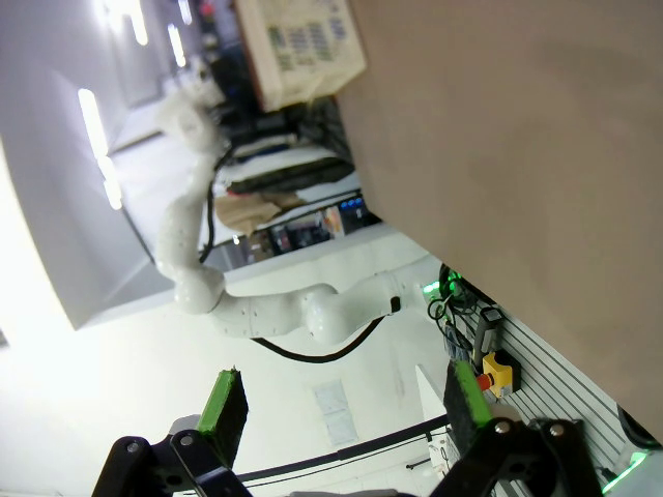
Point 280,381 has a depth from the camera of 1.73 metres.
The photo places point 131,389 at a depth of 1.74 metres.
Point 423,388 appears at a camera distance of 1.08 metres.
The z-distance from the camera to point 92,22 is 1.97 metres.
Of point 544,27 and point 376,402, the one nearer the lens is point 544,27.
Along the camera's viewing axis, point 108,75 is 1.97 metres out.
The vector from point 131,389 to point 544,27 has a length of 2.13 metres.
